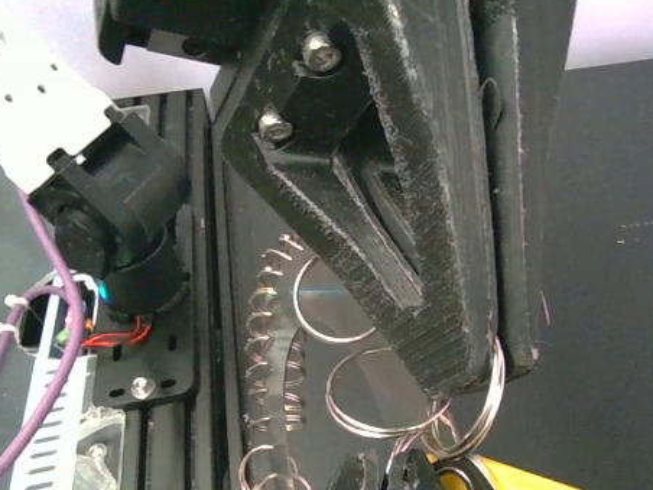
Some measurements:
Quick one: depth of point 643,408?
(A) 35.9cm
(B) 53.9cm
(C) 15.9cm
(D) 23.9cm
A
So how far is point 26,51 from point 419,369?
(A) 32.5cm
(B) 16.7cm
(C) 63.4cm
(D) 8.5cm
A
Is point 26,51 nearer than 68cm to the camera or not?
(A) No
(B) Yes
B
